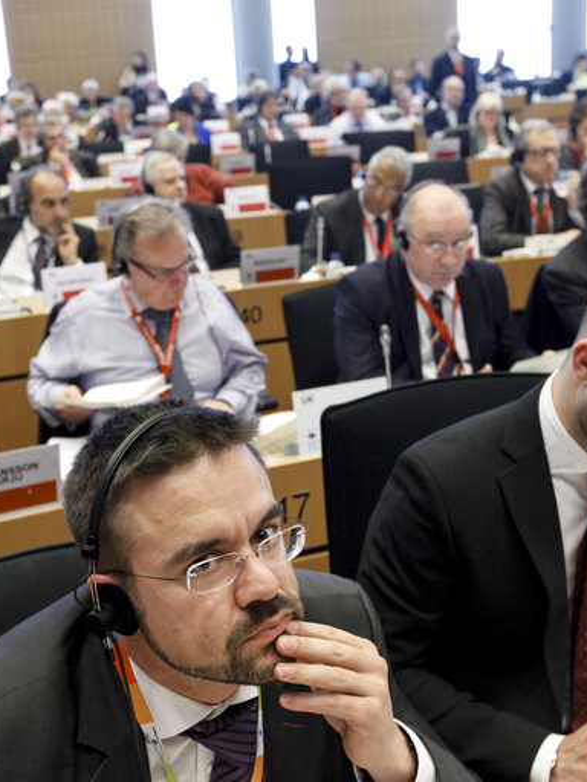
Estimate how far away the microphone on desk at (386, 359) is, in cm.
305.3
